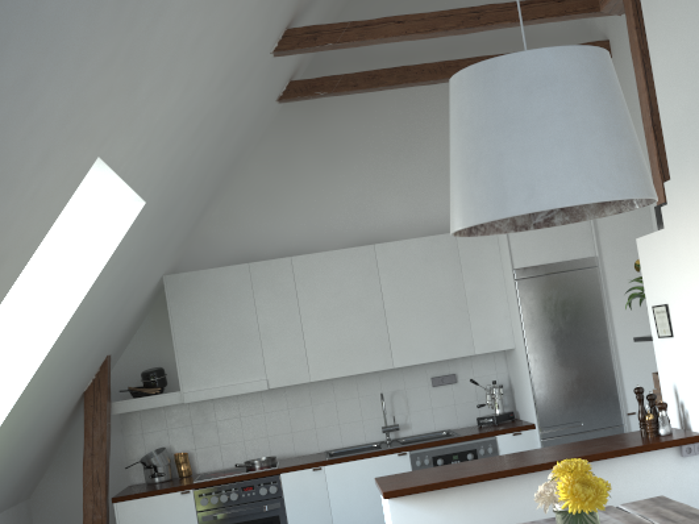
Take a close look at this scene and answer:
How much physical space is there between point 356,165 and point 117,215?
9.54 ft

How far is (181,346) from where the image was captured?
27.4 ft

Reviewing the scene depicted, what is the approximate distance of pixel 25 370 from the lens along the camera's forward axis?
6310mm

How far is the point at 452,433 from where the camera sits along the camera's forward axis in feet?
27.8

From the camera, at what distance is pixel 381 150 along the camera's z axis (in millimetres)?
8980

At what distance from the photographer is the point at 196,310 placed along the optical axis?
8.37 meters

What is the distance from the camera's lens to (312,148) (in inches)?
353

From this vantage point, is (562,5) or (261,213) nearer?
(562,5)

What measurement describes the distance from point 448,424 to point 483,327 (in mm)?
886

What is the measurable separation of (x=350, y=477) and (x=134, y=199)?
2.77m

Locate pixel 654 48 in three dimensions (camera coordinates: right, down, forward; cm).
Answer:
(153, -107, 575)

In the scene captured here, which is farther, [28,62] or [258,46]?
[258,46]

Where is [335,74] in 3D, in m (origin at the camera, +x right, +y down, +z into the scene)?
(-0.10, -1.43, 9.01)

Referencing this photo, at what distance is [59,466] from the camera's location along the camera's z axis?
870 cm

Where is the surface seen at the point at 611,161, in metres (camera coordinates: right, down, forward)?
(0.81, -0.31, 3.55)

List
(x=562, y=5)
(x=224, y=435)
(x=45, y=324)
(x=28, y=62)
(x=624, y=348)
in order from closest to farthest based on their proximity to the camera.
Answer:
(x=28, y=62), (x=45, y=324), (x=562, y=5), (x=624, y=348), (x=224, y=435)

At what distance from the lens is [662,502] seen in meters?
4.80

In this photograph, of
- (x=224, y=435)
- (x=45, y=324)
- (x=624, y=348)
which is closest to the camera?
(x=45, y=324)

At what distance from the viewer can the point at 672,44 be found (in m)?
5.50

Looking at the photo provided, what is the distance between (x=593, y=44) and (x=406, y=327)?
2541 millimetres

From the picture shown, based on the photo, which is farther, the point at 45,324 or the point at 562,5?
the point at 562,5

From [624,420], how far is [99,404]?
364 cm

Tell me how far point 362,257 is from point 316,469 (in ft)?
5.07
